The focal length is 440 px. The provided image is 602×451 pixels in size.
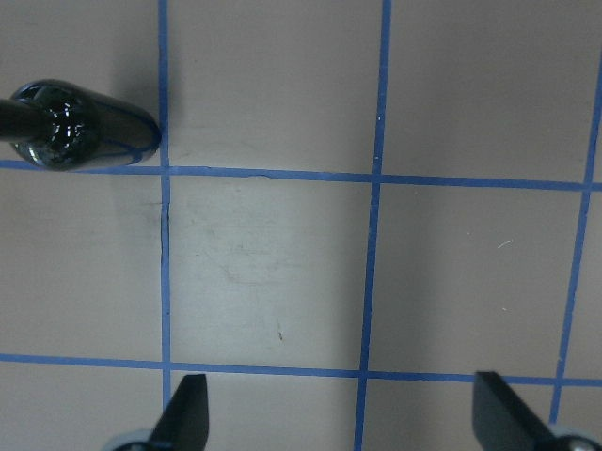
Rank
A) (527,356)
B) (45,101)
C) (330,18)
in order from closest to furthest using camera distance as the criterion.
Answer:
(45,101) → (330,18) → (527,356)

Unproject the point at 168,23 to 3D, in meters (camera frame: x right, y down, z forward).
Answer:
(-0.147, -0.218, 0.469)

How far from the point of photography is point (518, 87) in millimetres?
478

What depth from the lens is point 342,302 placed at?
517mm

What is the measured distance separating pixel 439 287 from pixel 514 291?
8.8 centimetres

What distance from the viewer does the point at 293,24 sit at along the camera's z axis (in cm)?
46.9

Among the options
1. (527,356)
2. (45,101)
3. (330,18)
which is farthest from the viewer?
(527,356)

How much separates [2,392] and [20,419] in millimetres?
41

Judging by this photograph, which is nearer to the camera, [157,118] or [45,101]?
[45,101]

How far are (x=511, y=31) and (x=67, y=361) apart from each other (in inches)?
25.20

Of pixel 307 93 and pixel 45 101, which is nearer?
pixel 45 101

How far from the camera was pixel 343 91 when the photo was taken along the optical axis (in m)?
0.480

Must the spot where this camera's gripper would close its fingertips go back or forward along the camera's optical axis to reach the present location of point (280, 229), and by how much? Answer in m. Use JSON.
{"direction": "forward", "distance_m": 0.344}

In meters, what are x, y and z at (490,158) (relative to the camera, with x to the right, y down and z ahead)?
(0.209, -0.075, 0.490)

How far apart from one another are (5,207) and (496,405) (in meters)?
0.554

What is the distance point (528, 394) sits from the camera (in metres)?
0.534

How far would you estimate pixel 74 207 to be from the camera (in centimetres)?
50.1

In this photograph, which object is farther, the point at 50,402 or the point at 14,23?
the point at 50,402

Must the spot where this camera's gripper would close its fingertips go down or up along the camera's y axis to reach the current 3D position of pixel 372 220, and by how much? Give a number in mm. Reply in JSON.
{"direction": "up", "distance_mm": 64}

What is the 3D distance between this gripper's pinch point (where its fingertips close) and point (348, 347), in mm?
379

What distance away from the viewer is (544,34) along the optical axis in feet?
1.540

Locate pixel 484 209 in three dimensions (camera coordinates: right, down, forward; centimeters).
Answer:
(20.6, -1.7, 49.9)

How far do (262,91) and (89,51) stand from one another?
19.4 centimetres

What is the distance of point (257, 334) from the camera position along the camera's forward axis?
524 millimetres

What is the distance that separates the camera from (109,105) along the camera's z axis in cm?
37.8

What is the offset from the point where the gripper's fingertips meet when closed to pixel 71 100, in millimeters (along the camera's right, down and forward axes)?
(-191, -154, 172)

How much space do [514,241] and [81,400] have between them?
558 millimetres
